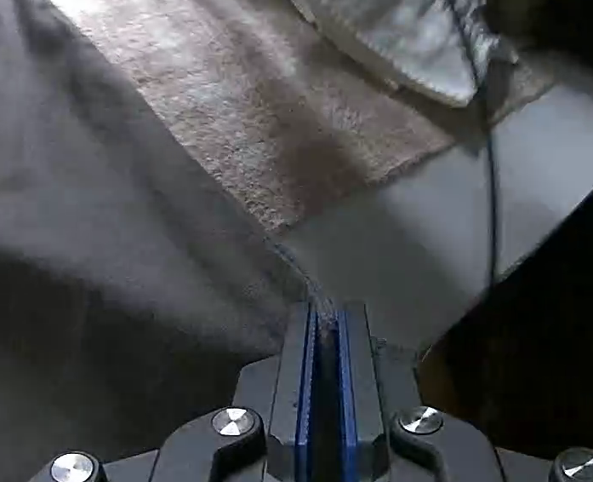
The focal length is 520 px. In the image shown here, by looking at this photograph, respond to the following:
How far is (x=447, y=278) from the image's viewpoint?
232mm

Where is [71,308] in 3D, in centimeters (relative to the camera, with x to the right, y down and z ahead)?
(-8.4, 2.7, 18.2)

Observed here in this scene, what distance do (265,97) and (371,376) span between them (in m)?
0.191

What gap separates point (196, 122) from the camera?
239 mm

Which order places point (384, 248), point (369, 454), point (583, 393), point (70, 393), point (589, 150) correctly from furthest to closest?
point (583, 393)
point (589, 150)
point (384, 248)
point (70, 393)
point (369, 454)

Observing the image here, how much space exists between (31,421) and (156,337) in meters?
0.057

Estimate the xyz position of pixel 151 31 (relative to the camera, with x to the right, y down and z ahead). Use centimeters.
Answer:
(-7.9, -10.9, 25.5)

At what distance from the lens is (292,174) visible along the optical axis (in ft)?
0.778

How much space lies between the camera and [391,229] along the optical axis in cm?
23.7

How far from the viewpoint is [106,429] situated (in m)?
0.167

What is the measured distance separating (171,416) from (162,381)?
1.3 cm

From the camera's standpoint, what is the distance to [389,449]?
0.077 meters

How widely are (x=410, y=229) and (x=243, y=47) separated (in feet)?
0.424

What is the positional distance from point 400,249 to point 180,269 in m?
0.097

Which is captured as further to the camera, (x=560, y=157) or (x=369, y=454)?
(x=560, y=157)

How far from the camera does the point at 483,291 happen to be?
0.234 m

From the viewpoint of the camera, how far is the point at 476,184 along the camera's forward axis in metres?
0.261

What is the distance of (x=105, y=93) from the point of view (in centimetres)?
22.7

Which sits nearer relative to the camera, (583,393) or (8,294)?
(8,294)

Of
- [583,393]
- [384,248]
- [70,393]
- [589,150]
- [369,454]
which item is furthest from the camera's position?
[583,393]

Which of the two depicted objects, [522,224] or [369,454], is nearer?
[369,454]

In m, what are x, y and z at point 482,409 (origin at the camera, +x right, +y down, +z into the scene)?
(0.231, 0.219, 0.614)

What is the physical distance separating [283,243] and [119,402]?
3.64 inches
